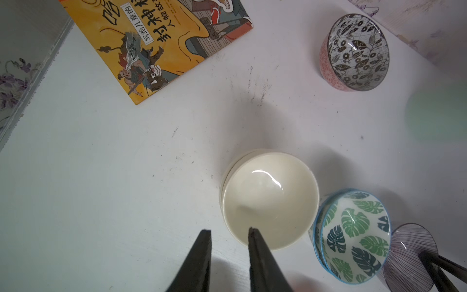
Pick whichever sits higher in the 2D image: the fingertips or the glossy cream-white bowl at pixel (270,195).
The glossy cream-white bowl at pixel (270,195)
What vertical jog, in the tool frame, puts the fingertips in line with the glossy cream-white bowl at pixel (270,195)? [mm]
85 mm down
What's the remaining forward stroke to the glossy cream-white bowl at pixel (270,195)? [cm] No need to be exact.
~12 cm
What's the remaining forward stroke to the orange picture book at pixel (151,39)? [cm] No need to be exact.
~22 cm
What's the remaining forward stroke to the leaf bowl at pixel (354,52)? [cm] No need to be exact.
~28 cm
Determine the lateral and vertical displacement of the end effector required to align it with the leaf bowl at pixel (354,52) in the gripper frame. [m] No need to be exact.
0.23 m right; 0.09 m up
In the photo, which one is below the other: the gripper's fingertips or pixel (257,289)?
Pixel (257,289)
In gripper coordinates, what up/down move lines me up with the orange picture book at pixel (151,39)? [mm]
108 mm up
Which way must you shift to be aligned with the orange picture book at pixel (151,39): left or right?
Left
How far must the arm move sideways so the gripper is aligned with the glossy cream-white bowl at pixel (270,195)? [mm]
58 mm right
